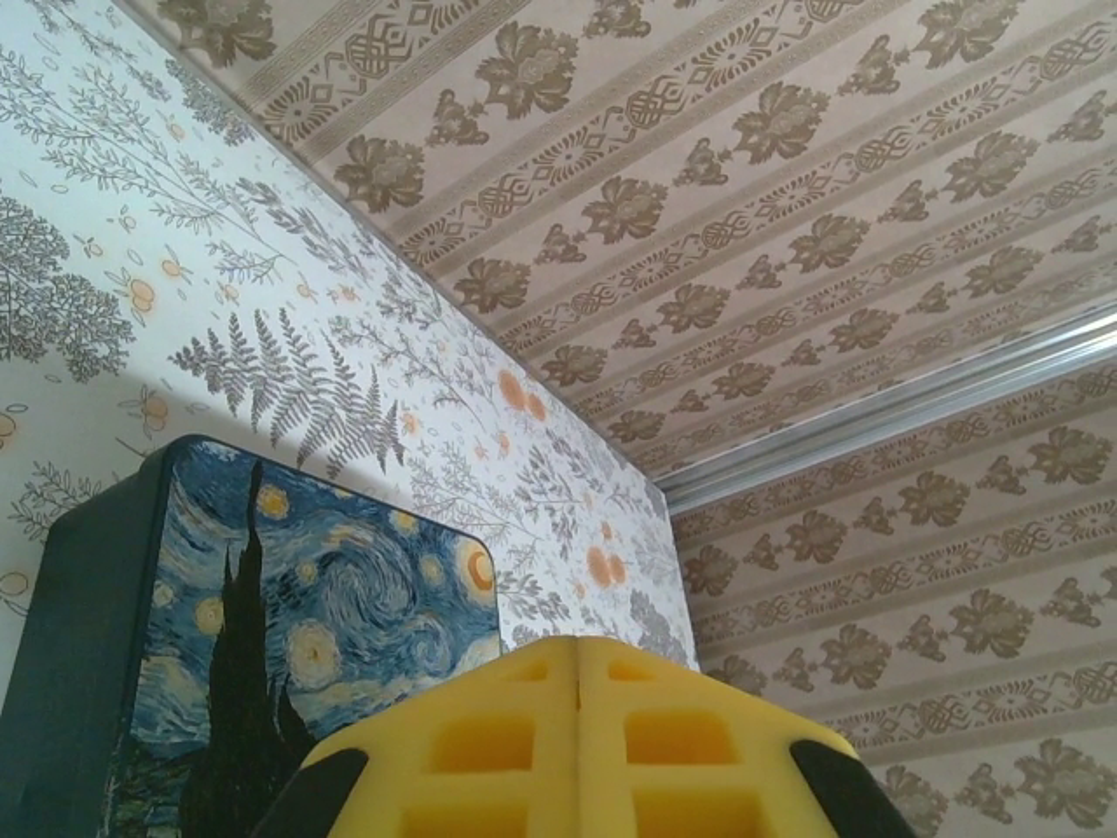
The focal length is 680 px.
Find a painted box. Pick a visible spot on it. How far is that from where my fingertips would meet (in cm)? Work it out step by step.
Where the fingertips would meet: pixel (577, 668), depth ≈ 9.4 cm
Painted box: pixel (234, 606), depth ≈ 21.4 cm
Forward = object depth − fingertip depth = 21.4 − 9.4 = 12.0 cm
Right of the fingertips ≈ -10.6 cm
Down from the fingertips ≈ 2.5 cm
Straight-line distance = √(forward² + right² + down²) = √(12.0² + (-10.6)² + 2.5²) = 16.2 cm
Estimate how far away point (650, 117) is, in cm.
50.3
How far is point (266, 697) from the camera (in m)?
0.211
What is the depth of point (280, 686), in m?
0.217
